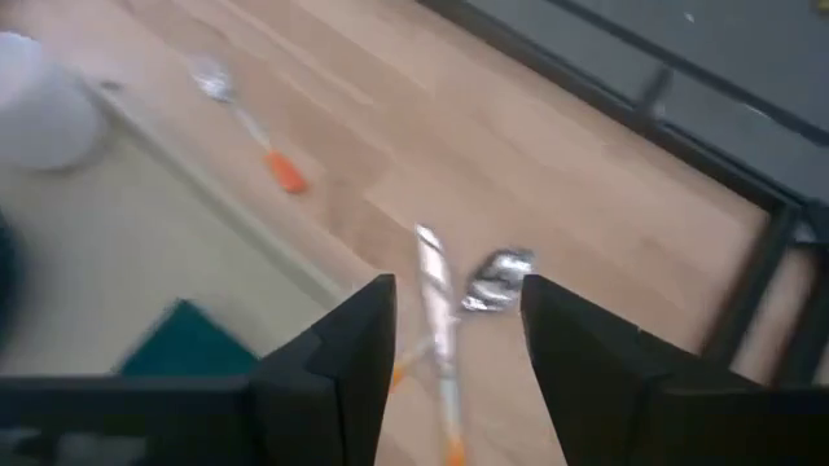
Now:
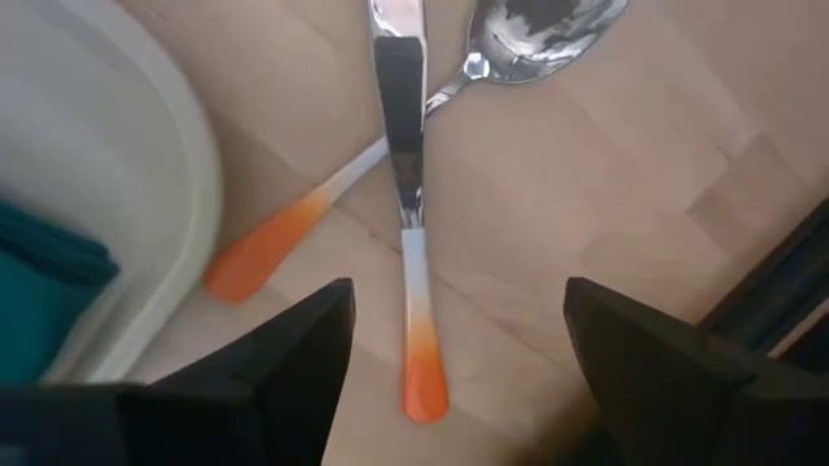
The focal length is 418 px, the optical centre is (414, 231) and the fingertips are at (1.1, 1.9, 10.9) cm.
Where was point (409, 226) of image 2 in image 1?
[445, 381]
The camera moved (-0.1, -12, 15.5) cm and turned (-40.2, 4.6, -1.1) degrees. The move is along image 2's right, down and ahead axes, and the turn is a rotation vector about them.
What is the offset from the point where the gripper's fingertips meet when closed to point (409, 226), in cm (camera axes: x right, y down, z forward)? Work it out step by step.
In image 1: (445, 381)
Lens distortion: small
Corrected for the turn = (445, 381) rotated by (40.2, -4.6, 1.1) degrees = (410, 75)
Shift in y = 75 − 226 = -151 px
Pixels from centre = 75 − 231 = -156 px
Depth = (focal length × move down − pixels from centre × move ahead) ÷ shift = (418 × (-12) − (-156) × 15.5) ÷ (-151) = (-5016 − (-2418)) ÷ (-151) = -2598 ÷ (-151) = 17.2 cm
Right of the camera = (x − centre x) × depth ÷ focal length = (409 − 414) × 17.2 ÷ 418 = -0.2 cm
Down from the camera = (y − centre y) × depth ÷ focal length = (226 − 231) × 17.2 ÷ 418 = -0.2 cm
From the fingertips = (right, down, depth) − fingertips = (-0.2, -0.2, 17.2) − (1.1, 1.9, 10.9) = (-1.3, -2.1, 6.3) cm
Between the fingers? no
